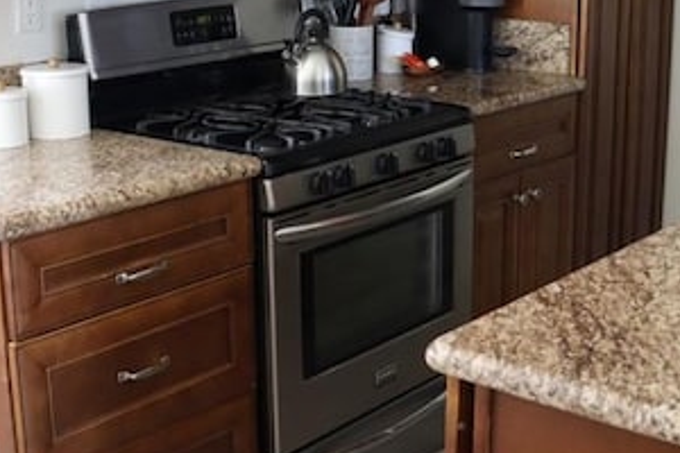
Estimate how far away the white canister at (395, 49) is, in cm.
363.9
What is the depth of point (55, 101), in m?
2.691
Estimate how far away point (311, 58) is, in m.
3.217
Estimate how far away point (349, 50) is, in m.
3.510
